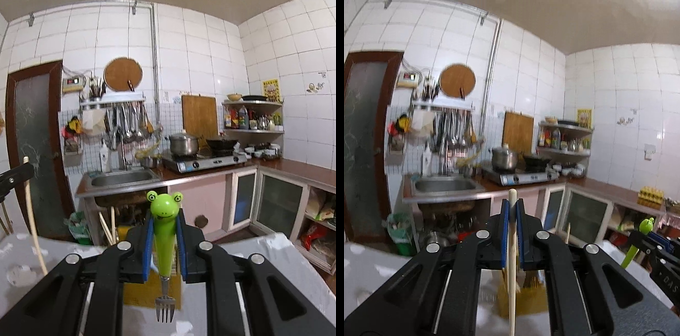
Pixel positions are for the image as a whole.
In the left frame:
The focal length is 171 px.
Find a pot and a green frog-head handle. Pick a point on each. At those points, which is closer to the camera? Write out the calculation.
Pot: at (184, 143), depth ≈ 132.4 cm
Green frog-head handle: at (163, 227), depth ≈ 11.0 cm
Compare the depths: 11.0 < 132.4
Closer to the camera: green frog-head handle
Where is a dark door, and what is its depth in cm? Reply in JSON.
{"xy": [30, 142], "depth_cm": 124.1}
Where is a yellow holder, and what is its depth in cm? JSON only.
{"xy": [146, 291], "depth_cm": 25.8}
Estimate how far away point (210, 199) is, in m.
1.376
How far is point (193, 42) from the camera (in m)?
1.561
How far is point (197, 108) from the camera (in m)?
1.708
